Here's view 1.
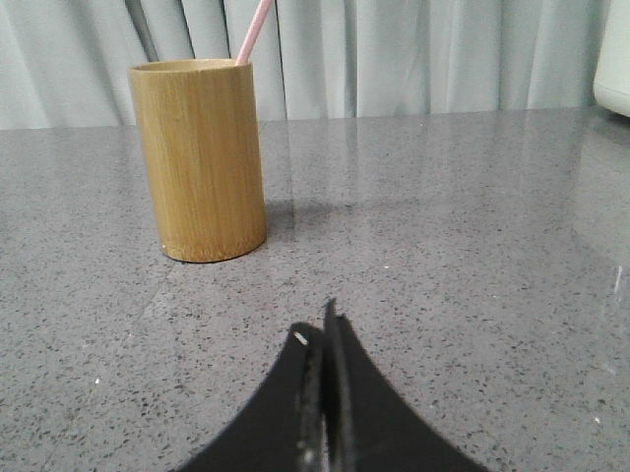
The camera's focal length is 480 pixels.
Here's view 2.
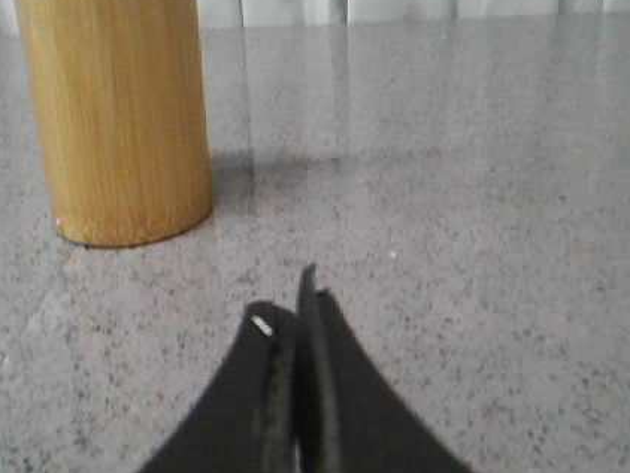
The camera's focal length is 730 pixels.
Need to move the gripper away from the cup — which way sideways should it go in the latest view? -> right
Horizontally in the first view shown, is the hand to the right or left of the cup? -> right
